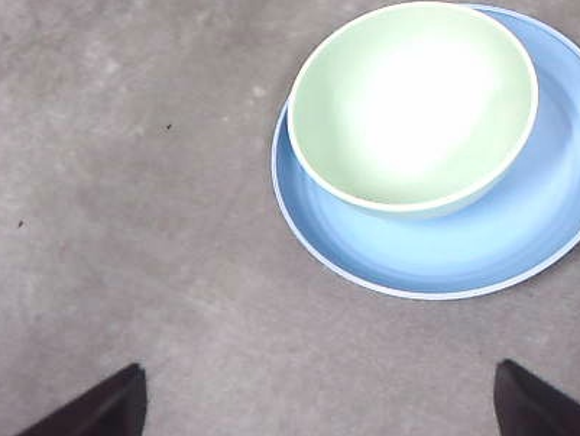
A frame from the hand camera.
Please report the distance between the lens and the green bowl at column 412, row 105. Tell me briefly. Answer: Close to 0.42 meters.
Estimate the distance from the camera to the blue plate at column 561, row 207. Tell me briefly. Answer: Approximately 0.36 meters.
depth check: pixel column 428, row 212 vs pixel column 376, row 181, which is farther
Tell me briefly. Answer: Probably pixel column 376, row 181.
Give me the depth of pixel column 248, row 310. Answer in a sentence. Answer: The camera is 0.39 meters from pixel column 248, row 310.
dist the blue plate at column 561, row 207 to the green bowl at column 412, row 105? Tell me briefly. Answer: About 0.12 meters, straight-line.
